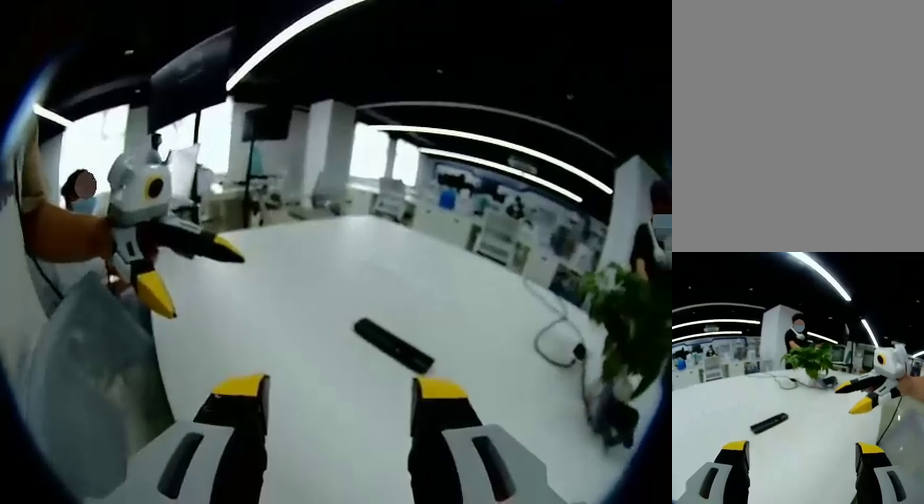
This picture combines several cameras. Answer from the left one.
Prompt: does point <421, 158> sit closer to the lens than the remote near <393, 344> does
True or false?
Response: false

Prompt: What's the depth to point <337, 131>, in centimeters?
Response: about 368.2cm

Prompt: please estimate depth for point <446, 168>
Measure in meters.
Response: about 4.181m

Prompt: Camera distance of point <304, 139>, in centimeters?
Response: about 398.4cm

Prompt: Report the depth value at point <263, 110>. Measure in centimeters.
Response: about 151.7cm

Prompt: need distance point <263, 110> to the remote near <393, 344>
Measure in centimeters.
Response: about 206.6cm

